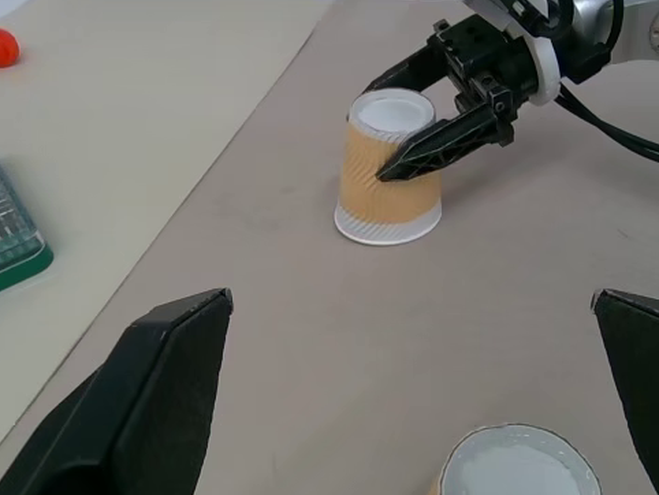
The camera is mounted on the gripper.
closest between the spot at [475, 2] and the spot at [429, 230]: spot at [475, 2]
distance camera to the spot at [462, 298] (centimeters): 33
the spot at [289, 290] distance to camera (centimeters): 34
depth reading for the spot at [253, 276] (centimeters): 36
